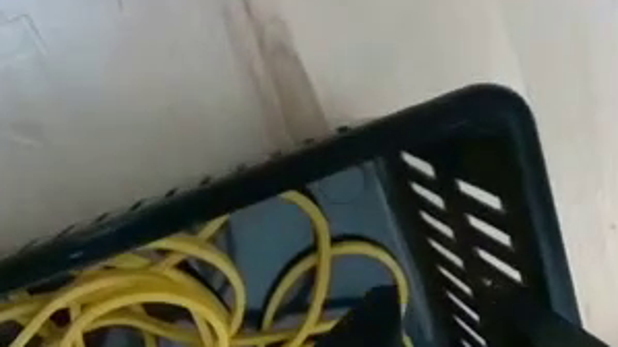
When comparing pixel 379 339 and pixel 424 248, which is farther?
pixel 424 248

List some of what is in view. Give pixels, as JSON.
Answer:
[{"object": "black bin", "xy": [490, 213]}]

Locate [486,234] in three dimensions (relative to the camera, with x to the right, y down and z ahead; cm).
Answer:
(3.1, 1.1, 11.3)

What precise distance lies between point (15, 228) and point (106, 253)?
0.200ft

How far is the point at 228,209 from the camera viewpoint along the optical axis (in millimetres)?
93

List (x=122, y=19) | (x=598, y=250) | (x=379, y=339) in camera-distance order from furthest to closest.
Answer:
(x=598, y=250) → (x=122, y=19) → (x=379, y=339)

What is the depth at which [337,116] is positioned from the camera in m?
0.15

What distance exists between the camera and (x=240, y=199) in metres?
0.09

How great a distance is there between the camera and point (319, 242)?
5.74 inches

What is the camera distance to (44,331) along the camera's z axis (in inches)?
5.51

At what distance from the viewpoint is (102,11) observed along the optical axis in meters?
0.14

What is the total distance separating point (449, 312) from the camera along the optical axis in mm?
148

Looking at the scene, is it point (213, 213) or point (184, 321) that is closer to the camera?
point (213, 213)

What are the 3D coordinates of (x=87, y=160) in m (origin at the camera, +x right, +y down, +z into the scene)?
(-0.044, -0.002, 0.142)

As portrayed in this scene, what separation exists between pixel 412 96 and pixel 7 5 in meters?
0.08

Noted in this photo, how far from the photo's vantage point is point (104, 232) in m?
0.09

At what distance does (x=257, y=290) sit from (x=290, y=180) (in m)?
0.07
